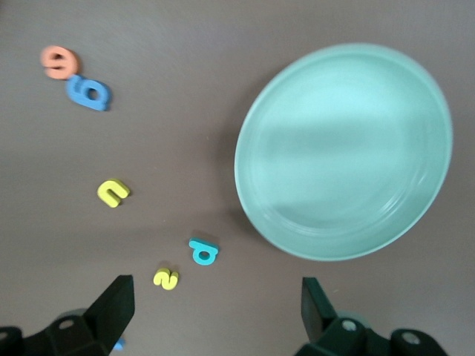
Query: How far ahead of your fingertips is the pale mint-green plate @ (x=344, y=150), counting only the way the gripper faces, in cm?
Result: 12.2
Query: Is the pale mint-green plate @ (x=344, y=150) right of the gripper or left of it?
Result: right
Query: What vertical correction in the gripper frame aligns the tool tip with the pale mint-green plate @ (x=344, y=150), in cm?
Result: up: 7.4
